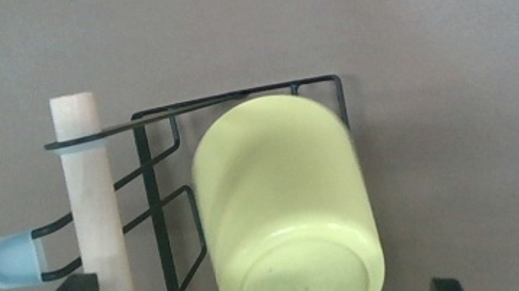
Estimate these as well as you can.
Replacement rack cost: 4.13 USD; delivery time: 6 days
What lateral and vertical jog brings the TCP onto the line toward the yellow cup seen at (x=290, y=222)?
0.6 cm to the right / 1.5 cm up
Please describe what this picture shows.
The picture shows a pale yellow-green cup on a black wire rack, with a light wooden rod and part of a light blue object to the left, against a plain grey surface.
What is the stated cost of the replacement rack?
4.13 USD
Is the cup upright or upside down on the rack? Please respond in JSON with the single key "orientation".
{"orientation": "upside down"}
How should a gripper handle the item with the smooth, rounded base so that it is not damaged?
Grip its sides gently and evenly.
